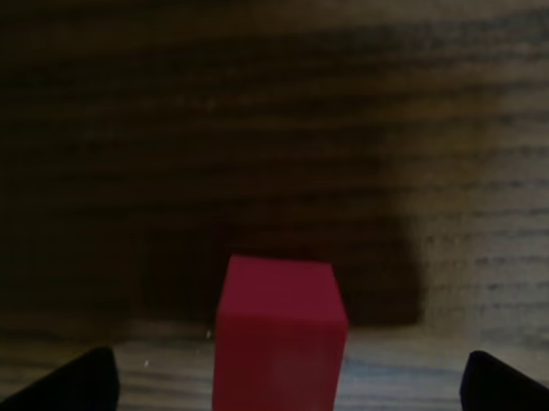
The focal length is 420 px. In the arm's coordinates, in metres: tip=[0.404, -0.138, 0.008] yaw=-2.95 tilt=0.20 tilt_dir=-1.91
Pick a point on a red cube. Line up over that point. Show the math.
Red cube: at (277, 337)
Going straight down, the gripper lands at: (285, 376)
Error right in the image ≈ -0.001 m
Error up in the image ≈ 0.019 m
Image right, in the arm's axes = (cos(yaw), sin(yaw)) = (cos(-2.95), sin(-2.95)) = (-0.982, -0.190)
Image up, in the arm's axes = (-sin(yaw), cos(yaw)) = (0.190, -0.982)
Move = error right * image right + error up * image up = -0.001 * (-0.982, -0.190) + 0.019 * (0.190, -0.982) = (0.005, -0.018) m
Target = tip + move = (0.404, -0.138) + (0.005, -0.018) = (0.409, -0.156) m
Distance to move = sqrt(0.005^2 + (-0.018)^2) = 0.019 m
Lined up before moving (within 0.02 m)? 0.019 < 0.02, so yes
